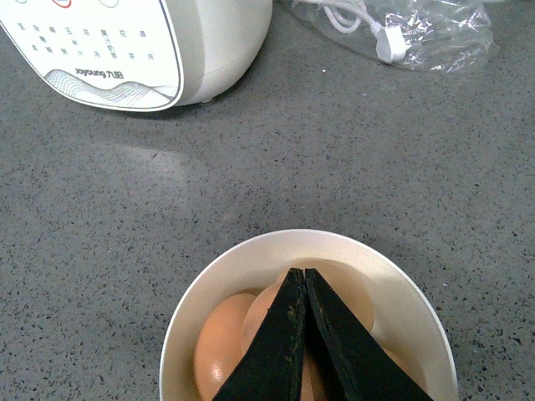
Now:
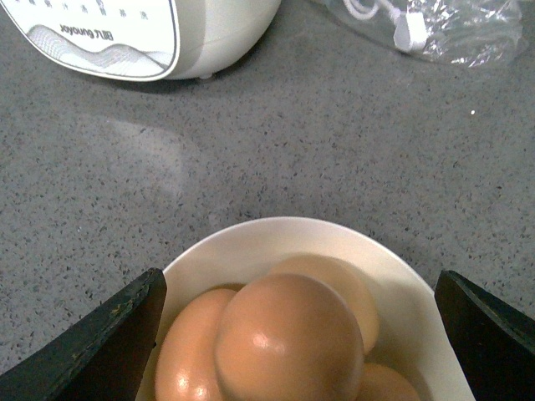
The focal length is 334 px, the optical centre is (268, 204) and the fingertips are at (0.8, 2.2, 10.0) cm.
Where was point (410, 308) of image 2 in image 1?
[399, 299]
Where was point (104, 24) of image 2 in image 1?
[115, 66]
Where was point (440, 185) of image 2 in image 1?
[424, 186]
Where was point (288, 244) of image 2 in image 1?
[294, 252]
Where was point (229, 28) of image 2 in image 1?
[225, 59]
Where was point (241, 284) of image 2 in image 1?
[256, 288]
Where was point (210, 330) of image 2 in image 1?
[235, 329]
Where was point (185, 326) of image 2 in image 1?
[214, 327]
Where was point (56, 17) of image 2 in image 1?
[71, 63]
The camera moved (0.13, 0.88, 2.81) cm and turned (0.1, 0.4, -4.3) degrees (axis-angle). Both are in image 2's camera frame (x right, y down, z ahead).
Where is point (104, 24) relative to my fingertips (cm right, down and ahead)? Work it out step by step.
Match in image 1: (115, 66)
Lens distortion: small
Without the rotation = (115, 66) rotated by (-0.1, -0.4, 4.3) degrees = (123, 55)
Parallax in y = 55 - 24 = 31 px
Pixels from centre = 55 - 204 = -149 px
Depth = (focal length * move down - pixels from centre * move ahead) / parallax = (334 * 0.88 - (-149) * 2.81) / 31 = (293.92 - (-418.69)) / 31 = 712.61 / 31 = 23.0 cm
Right of the camera ~ -11.4 cm
Down from the camera ~ -12.6 cm
Offset = (right, down, depth) - fingertips = (-11.4, -12.6, 23.0) - (0.8, 2.2, 10.0) = (-12.2, -14.8, 13.0) cm
Between the fingers? no
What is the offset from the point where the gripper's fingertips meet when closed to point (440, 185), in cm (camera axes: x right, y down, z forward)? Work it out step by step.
Match in image 1: (424, 186)
Lens distortion: small
Without the rotation = (424, 186) rotated by (-0.1, -0.4, 4.3) degrees = (422, 198)
Parallax in x = 422 - 440 = -18 px
Pixels from centre = 422 - 268 = 154 px
Depth = (focal length * move right - pixels from centre * move ahead) / parallax = (334 * 0.13 - 154 * 2.81) / (-18) = (43.42 - 432.74) / (-18) = -389.32 / (-18) = 21.6 cm
Right of the camera = (x - centre x) * depth / focal length = (440 - 268) * 21.6 / 334 = 11.1 cm
Down from the camera = (y - centre y) * depth / focal length = (185 - 204) * 21.6 / 334 = -1.2 cm
Offset = (right, down, depth) - fingertips = (11.1, -1.2, 21.6) - (0.8, 2.2, 10.0) = (10.3, -3.4, 11.6) cm
Between the fingers? no
